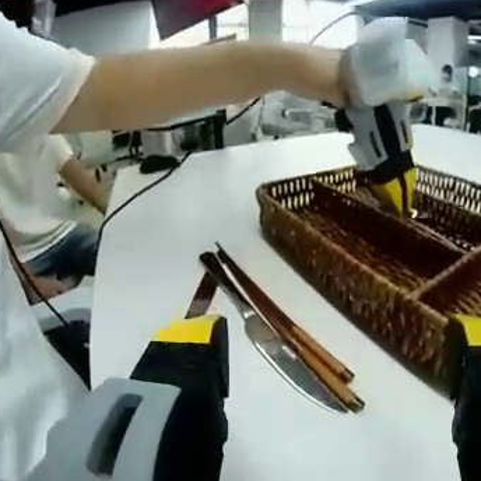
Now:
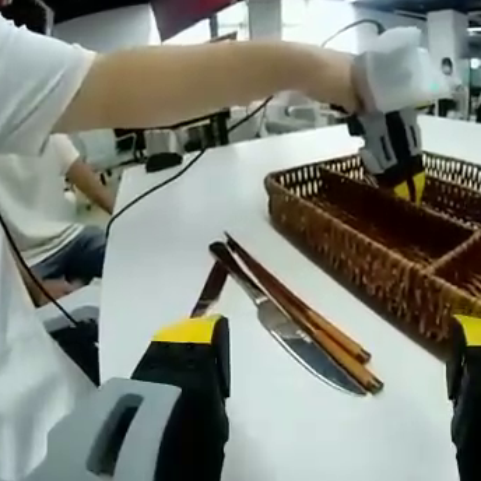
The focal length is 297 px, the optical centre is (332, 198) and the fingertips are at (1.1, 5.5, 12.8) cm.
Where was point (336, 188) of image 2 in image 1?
[327, 201]
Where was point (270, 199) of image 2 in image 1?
[261, 210]
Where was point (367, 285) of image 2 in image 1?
[353, 303]
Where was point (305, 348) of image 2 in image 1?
[290, 364]
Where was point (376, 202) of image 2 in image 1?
[366, 218]
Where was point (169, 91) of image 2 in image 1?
[166, 92]
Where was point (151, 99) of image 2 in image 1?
[148, 101]
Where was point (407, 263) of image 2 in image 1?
[393, 287]
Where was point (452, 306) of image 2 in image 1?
[436, 330]
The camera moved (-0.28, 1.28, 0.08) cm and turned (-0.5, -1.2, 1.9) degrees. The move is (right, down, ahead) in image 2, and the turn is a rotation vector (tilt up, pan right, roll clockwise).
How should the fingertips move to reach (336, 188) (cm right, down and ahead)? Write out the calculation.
Match in image 1: (327, 201)
Lens distortion: small
Corrected for the turn = (327, 201) rotated by (0.5, 1.2, -1.9) degrees = (333, 198)
Shift in y = 198 − 188 = 10 px
Pixels from centre = 198 − 198 = 0 px
Depth = (focal length × move down − pixels from centre × move ahead) / shift = (297 × 1.28 − 0 × 0.08) / 10 = (380.16 − 0) / 10 = 380.16 / 10 = 38.0 cm
Right of the camera = (x − centre x) × depth / focal length = (336 − 332) × 38.0 / 297 = 0.5 cm
Down from the camera = (y − centre y) × depth / focal length = (188 − 198) × 38.0 / 297 = -1.3 cm
From the fingertips = (right, down, depth) − fingertips = (0.5, -1.3, 38.0) − (1.1, 5.5, 12.8) = (-0.6, -6.8, 25.2) cm
Would the fingertips close on that exact spot? no
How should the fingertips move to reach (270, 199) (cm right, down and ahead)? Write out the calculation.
Match in image 1: (261, 210)
Lens distortion: small
Corrected for the turn = (261, 210) rotated by (0.5, 1.2, -1.9) degrees = (268, 210)
Shift in y = 210 − 199 = 11 px
Pixels from centre = 210 − 198 = 12 px
Depth = (focal length × move down − pixels from centre × move ahead) / shift = (297 × 1.28 − 12 × 0.08) / 11 = (380.16 − 0.96) / 11 = 379.2 / 11 = 34.5 cm
Right of the camera = (x − centre x) × depth / focal length = (270 − 332) × 34.5 / 297 = -7.2 cm
Down from the camera = (y − centre y) × depth / focal length = (199 − 198) × 34.5 / 297 = 0.1 cm
From the fingertips = (right, down, depth) − fingertips = (-7.2, 0.1, 34.5) − (1.1, 5.5, 12.8) = (-8.3, -5.4, 21.7) cm
Would the fingertips close on that exact spot? no
